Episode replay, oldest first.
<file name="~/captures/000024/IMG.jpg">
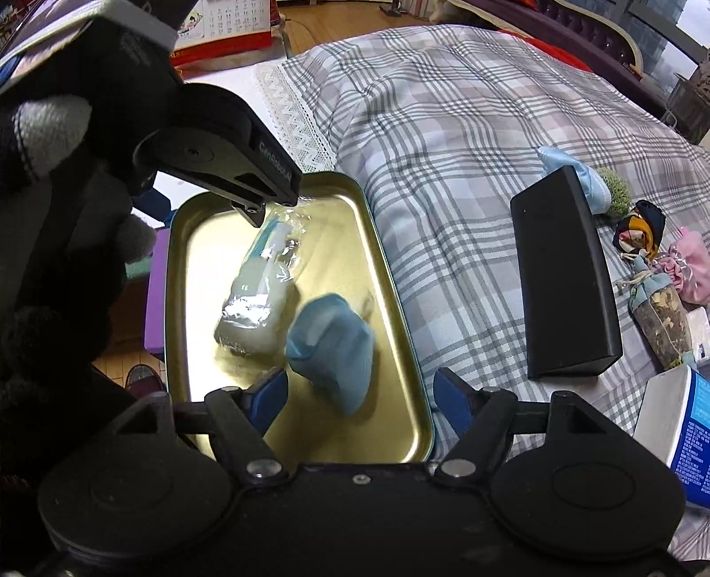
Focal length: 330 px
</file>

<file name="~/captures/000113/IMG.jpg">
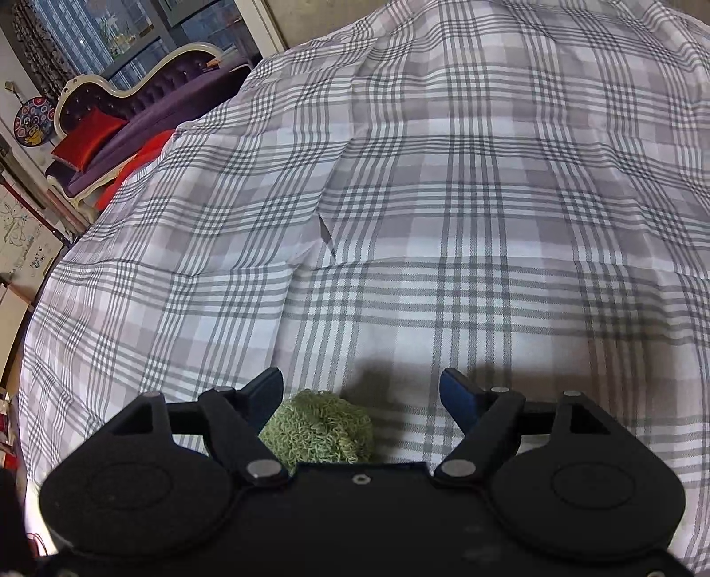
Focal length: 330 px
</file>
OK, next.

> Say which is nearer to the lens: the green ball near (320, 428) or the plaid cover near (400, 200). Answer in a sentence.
Comparing the green ball near (320, 428) and the plaid cover near (400, 200), the smaller distance from the camera belongs to the green ball.
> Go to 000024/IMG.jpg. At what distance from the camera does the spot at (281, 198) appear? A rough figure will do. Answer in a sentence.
The camera sees the spot at (281, 198) at a depth of 6 in.
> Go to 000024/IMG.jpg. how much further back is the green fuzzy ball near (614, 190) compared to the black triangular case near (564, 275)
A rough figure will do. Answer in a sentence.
The green fuzzy ball near (614, 190) is farther from the camera than the black triangular case near (564, 275) by 2 in.
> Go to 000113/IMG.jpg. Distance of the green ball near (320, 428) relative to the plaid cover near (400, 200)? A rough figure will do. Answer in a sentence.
The 3D distance between the plaid cover near (400, 200) and the green ball near (320, 428) comes to 8 in.
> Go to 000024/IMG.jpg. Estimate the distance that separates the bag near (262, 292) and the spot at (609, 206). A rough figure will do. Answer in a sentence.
Going straight from the bag near (262, 292) to the spot at (609, 206) covers 13 in.
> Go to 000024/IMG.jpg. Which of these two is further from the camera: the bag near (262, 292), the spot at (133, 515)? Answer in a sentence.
Comparing the bag near (262, 292) with the spot at (133, 515), the object at greater depth is the bag near (262, 292).
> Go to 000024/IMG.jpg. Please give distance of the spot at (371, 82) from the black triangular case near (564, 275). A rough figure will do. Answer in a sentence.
The actual distance between the spot at (371, 82) and the black triangular case near (564, 275) is close to 14 in.
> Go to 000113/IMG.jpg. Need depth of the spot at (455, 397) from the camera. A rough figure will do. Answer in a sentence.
The depth of the spot at (455, 397) is 4 in.
